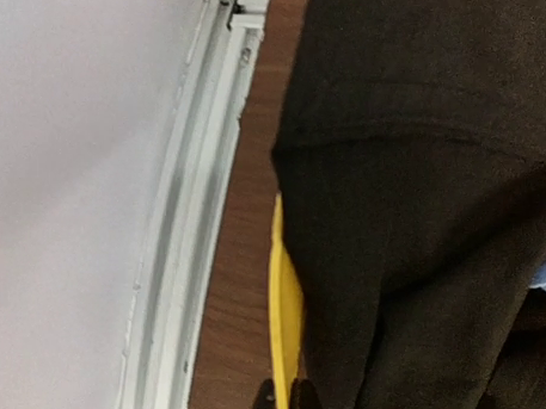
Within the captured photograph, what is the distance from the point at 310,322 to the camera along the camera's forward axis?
106 mm

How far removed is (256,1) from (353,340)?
0.219 m

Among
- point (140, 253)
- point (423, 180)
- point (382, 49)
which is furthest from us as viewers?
point (140, 253)

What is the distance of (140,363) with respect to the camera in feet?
0.800

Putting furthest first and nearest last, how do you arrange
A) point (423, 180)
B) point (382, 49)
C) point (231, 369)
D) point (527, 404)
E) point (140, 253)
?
point (140, 253) > point (231, 369) > point (527, 404) > point (423, 180) > point (382, 49)

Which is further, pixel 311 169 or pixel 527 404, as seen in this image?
pixel 527 404

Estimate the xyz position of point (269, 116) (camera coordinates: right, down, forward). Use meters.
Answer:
(-0.002, -0.047, 0.213)

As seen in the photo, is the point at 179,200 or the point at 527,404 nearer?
the point at 527,404

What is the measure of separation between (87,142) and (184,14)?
0.123 meters

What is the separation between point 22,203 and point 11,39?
0.230 feet

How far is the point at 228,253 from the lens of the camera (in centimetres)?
20.6

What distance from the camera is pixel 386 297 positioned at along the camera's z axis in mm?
121

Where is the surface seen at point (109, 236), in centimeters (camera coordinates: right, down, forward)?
(-9.6, 1.9, 22.2)

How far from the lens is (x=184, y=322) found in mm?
240

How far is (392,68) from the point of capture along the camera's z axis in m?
0.082

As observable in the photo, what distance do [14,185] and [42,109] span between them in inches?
1.42

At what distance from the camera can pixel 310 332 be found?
4.25 inches

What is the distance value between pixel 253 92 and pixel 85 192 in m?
0.106

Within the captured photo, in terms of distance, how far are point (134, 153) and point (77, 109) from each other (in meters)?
0.060

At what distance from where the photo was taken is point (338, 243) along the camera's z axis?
94mm

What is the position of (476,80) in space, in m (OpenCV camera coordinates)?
(0.050, -0.030, 0.087)

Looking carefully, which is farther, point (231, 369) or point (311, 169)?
point (231, 369)

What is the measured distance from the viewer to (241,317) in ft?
0.655
